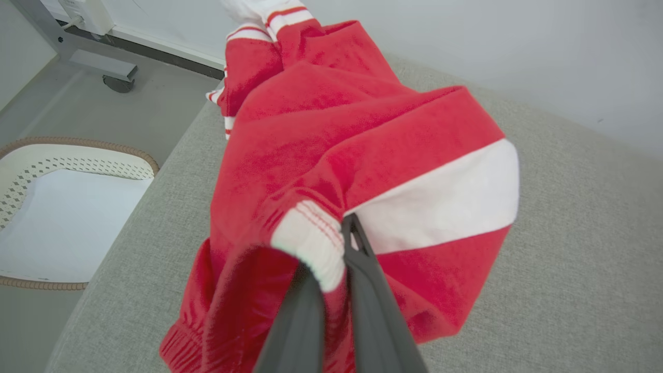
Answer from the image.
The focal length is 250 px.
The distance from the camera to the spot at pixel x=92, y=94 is 62.7 cm.
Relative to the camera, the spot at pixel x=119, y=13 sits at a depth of 60.8 cm.
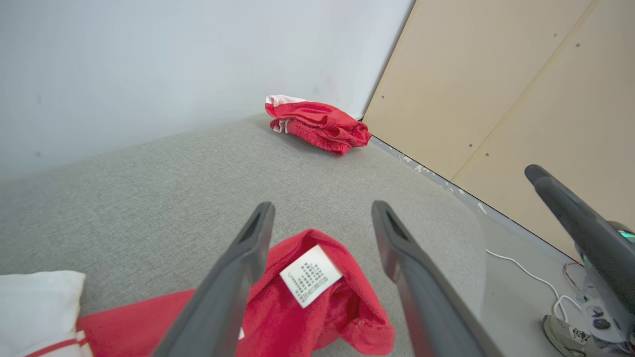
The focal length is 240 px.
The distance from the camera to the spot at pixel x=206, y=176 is 29.9 cm.
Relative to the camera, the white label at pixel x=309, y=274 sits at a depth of 14.2 cm.
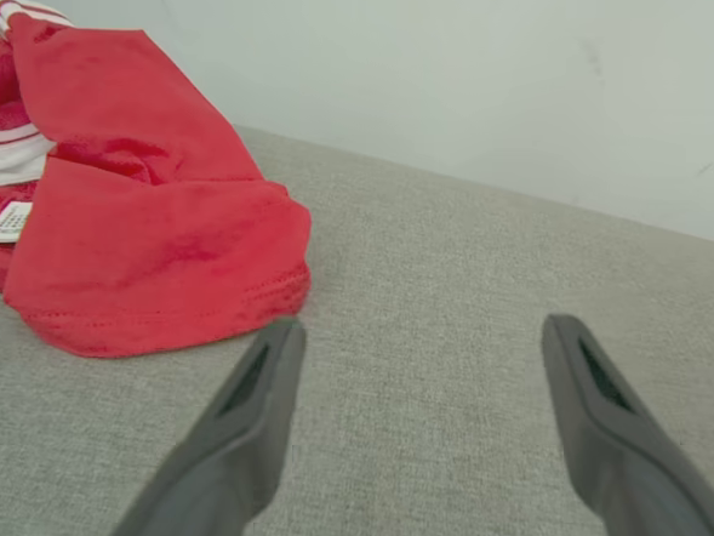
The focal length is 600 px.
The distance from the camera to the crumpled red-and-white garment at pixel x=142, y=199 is 23.9 cm.
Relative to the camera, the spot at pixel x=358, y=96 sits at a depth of 61.1 cm.
